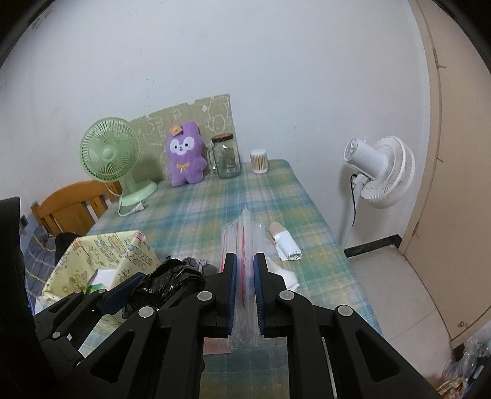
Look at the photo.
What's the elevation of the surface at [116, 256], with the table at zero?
about 5.3 cm
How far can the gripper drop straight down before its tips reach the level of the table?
about 14.2 cm
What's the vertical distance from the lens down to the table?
about 24.3 cm
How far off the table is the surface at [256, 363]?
about 0.0 cm
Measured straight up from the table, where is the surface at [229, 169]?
about 2.9 cm
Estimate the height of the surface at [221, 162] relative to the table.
about 5.9 cm
